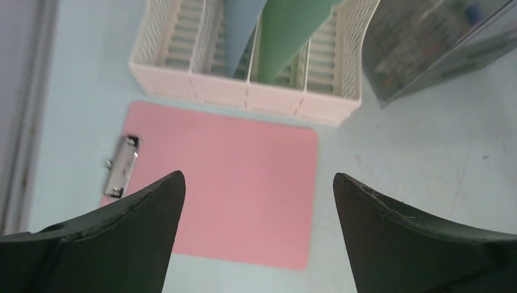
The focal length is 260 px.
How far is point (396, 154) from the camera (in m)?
0.447
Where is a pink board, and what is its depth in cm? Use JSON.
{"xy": [244, 160], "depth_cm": 41.9}
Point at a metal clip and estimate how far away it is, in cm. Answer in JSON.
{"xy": [119, 166], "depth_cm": 39.6}
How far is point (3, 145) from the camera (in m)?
0.419
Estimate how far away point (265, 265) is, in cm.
37.8
